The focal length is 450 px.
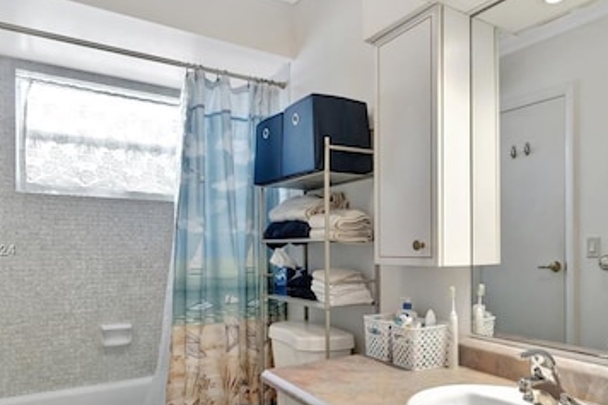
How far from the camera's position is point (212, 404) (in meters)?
2.23

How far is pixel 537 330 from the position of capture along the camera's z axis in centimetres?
122

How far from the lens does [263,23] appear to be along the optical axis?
248 centimetres

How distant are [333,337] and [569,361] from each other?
94 cm

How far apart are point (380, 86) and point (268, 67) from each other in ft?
3.88

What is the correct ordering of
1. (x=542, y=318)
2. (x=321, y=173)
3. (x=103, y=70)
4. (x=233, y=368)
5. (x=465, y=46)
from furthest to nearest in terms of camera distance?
1. (x=103, y=70)
2. (x=233, y=368)
3. (x=321, y=173)
4. (x=465, y=46)
5. (x=542, y=318)

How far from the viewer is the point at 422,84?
56.9 inches

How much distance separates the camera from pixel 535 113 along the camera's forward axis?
1286mm

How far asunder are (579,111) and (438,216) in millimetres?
463

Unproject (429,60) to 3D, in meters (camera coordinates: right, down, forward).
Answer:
(0.40, -0.43, 1.43)

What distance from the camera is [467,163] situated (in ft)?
4.62

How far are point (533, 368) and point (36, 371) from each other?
2.64 m

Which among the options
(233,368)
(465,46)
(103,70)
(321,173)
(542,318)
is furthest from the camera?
(103,70)

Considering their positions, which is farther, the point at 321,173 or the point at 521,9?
the point at 321,173

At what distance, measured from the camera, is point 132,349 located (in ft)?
9.35

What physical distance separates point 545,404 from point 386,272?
858mm

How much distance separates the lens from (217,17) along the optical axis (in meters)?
2.35

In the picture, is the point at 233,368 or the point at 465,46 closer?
the point at 465,46

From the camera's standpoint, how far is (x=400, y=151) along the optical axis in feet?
4.99

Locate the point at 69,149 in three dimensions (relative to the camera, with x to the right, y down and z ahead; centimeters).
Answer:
(-131, -28, 274)

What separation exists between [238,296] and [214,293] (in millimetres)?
125

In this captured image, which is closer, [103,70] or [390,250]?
[390,250]

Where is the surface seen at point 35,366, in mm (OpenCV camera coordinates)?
(-1495, 934, 2594)
